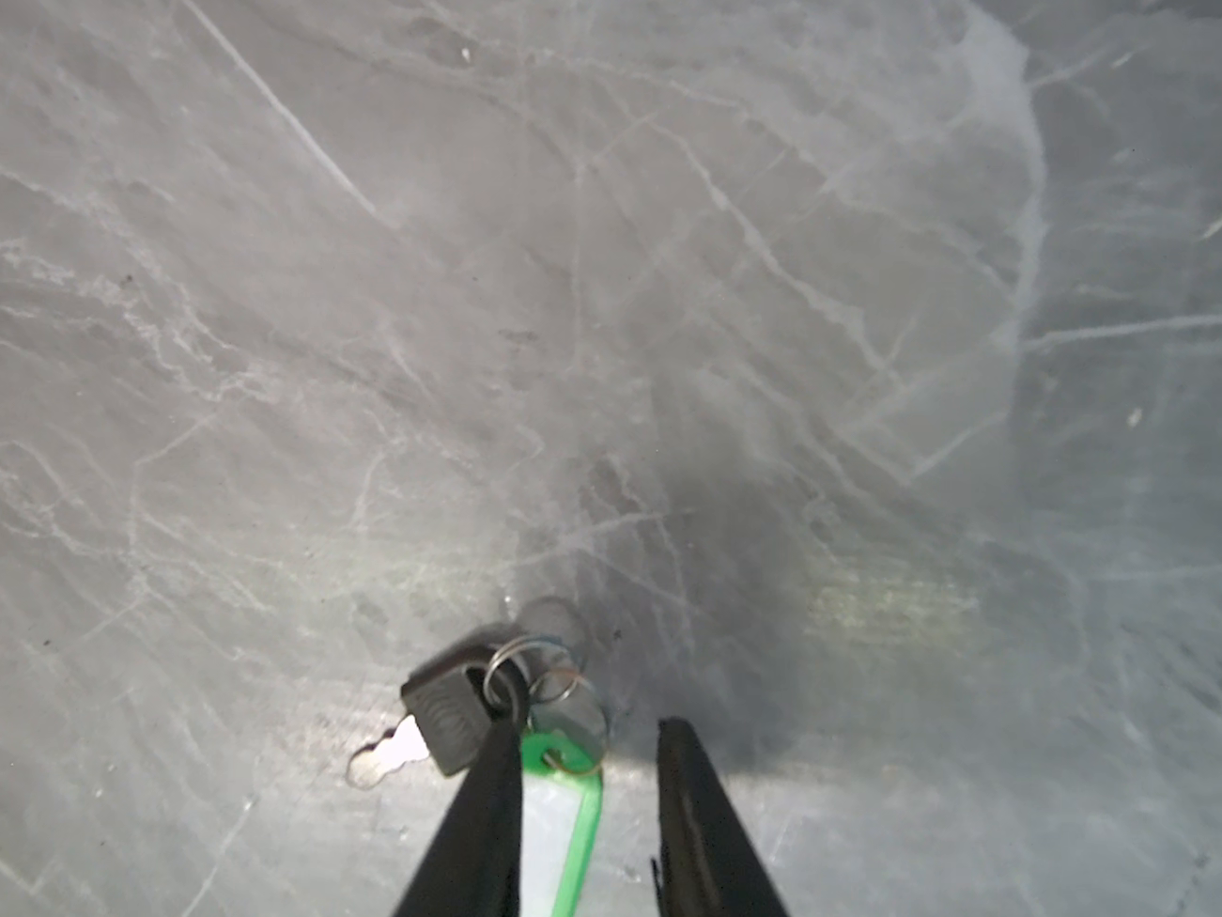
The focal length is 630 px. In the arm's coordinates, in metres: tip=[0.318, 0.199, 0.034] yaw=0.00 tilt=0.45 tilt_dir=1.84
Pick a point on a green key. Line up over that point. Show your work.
Green key: pixel (562, 843)
Spot straight below the gripper: (596, 681)
Error right in the image ≈ -0.007 m
Error up in the image ≈ -0.028 m
Image right, in the arm's axes = (cos(yaw), sin(yaw)) = (cos(0.00), sin(0.00)) = (1.000, 0.000)
Image up, in the arm's axes = (-sin(yaw), cos(yaw)) = (0.000, 1.000)
Move = error right × image right + error up × image up = -0.007 × (1.000, 0.000) + (-0.028) × (0.000, 1.000) = (-0.007, -0.028) m
New position = tip + move = (0.318, 0.199) + (-0.007, -0.028) = (0.311, 0.171) m
Distance to move = √((-0.007)² + (-0.028)²) = 0.029 m
Lined up to begin with (within 0.02 m)? 0.029 ≥ 0.02, so no
